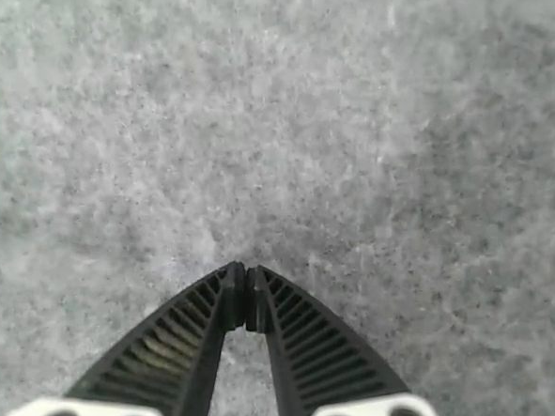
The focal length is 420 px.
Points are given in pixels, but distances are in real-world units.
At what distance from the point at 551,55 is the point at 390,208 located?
6.6 cm

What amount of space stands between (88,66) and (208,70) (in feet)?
0.128

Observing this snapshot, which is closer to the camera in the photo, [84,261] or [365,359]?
[365,359]

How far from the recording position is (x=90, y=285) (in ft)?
0.429

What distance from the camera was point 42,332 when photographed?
0.427ft

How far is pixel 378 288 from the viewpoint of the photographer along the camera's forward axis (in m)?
0.122

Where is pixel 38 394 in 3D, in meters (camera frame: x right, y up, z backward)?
(-0.072, -0.056, -0.128)

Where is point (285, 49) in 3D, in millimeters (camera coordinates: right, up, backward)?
(2, 49, -132)

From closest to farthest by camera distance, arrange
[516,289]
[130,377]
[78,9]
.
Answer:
[130,377], [516,289], [78,9]

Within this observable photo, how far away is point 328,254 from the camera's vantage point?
124 millimetres

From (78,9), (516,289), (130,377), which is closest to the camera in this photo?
(130,377)

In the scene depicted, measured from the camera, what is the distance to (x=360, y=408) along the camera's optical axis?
7.8 cm

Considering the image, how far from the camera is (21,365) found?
5.11 inches

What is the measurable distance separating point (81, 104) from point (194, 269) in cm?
6.4

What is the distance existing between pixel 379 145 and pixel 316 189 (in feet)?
0.076

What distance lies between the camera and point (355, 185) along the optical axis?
12.6 centimetres

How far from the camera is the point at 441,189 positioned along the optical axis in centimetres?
12.3

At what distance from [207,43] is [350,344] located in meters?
0.099

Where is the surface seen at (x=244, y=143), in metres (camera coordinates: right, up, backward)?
(-0.010, 0.020, -0.130)

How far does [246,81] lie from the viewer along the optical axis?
13.2 cm

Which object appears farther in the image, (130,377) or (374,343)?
(374,343)

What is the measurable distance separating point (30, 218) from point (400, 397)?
0.390ft

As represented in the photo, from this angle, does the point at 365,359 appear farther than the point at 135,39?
No
